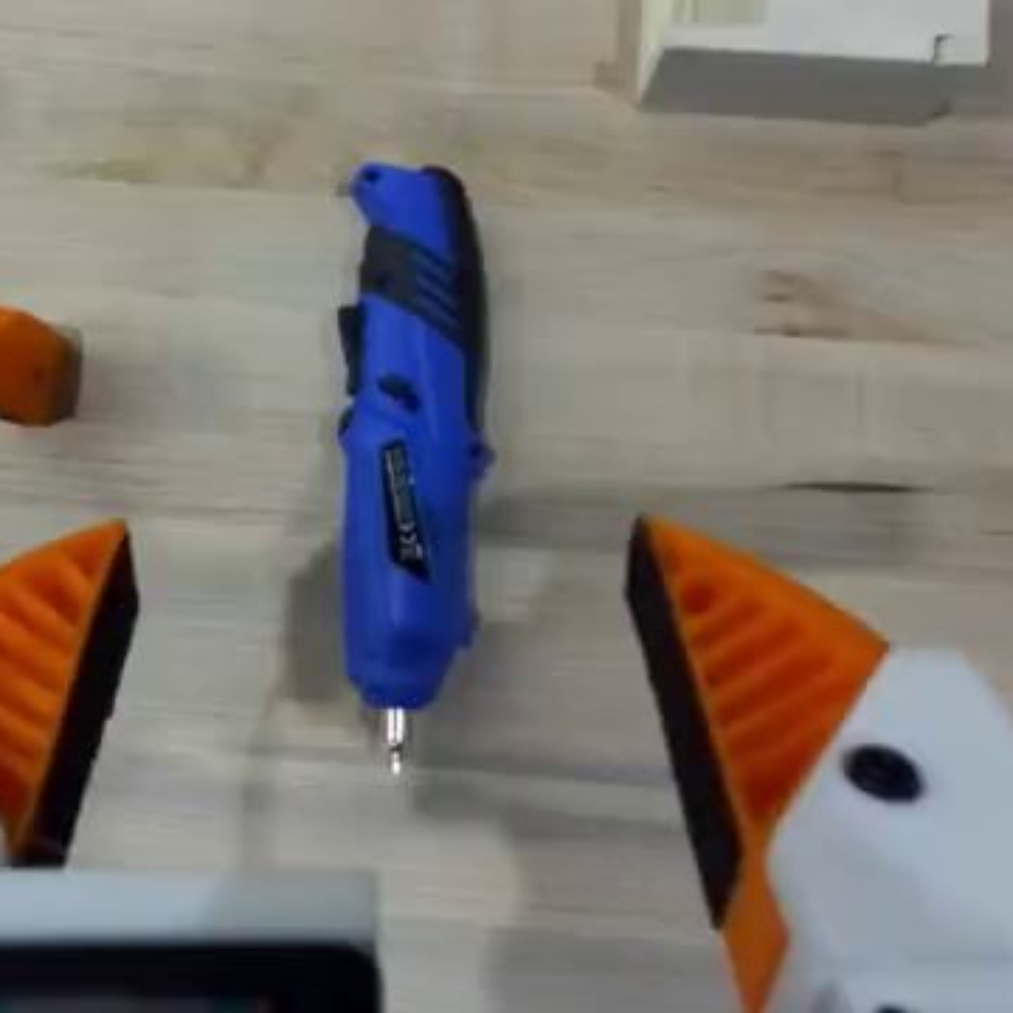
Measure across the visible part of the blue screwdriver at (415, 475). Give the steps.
True size ≈ 19.8 cm
Opposite edges: (410, 169), (419, 706)
Apparent size = √((419 − 410)² + (706 − 169)²) = 537 px
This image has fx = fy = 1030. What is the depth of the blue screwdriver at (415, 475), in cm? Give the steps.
Depth = focal length × true size ÷ apparent size = 1030 × 19.8 ÷ 537 = 38.0 cm
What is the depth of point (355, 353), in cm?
38.9
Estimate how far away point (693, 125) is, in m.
0.42
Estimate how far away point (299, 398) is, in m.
0.42
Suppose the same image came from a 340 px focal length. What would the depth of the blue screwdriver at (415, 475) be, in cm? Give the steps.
Depth = focal length × true size ÷ apparent size = 340 × 19.8 ÷ 537 = 12.5 cm
